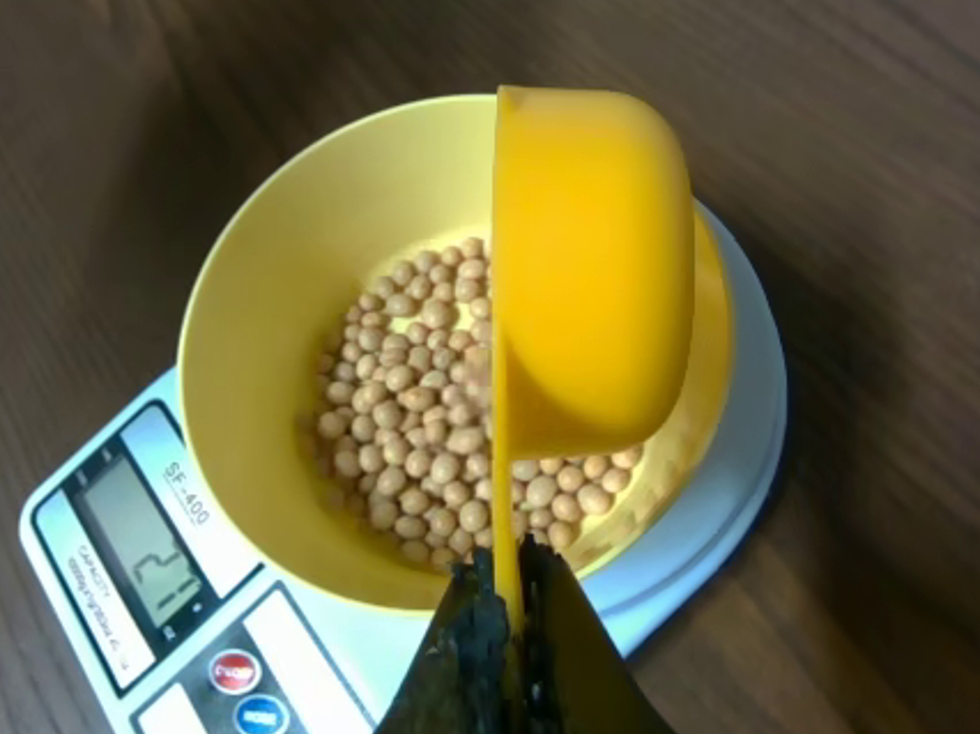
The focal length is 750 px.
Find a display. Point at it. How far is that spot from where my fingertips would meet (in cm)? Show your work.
Where the fingertips would meet: pixel (488, 629), depth ~ 9.5 cm
Display: pixel (120, 505), depth ~ 22.4 cm
Forward = object depth - fingertip depth = 22.4 - 9.5 = 12.9 cm
Right of the fingertips ~ -11.1 cm
Down from the fingertips ~ 1.0 cm
Total distance = sqrt(forward**2 + right**2 + down**2) = sqrt(12.9**2 + (-11.1)**2 + 1.0**2) = 17.0 cm
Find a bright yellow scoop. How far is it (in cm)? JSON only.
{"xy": [592, 189], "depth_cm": 10.5}
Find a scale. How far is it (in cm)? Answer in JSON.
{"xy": [245, 670], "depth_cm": 19.9}
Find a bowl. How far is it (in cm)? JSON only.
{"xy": [383, 194], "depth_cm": 19.5}
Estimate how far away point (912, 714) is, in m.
0.187
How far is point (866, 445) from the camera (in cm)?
21.6
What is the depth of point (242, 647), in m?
0.201
